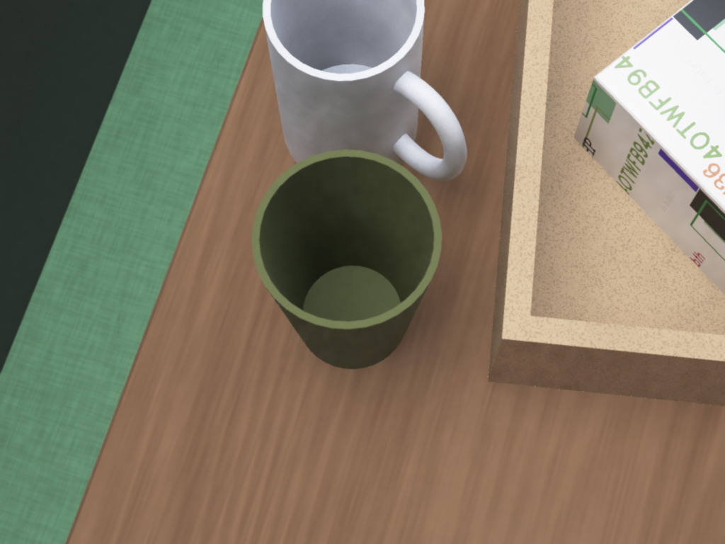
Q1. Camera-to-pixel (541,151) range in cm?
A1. 56.5 cm

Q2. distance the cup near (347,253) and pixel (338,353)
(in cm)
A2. 6.0 cm

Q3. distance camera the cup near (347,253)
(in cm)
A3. 61.2 cm

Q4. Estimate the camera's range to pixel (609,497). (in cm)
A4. 59.4 cm

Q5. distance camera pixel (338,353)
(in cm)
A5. 57.1 cm

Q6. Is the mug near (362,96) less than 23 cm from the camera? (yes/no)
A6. no

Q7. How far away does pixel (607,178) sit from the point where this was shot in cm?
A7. 63.8 cm

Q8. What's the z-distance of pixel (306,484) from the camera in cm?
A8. 59.8 cm

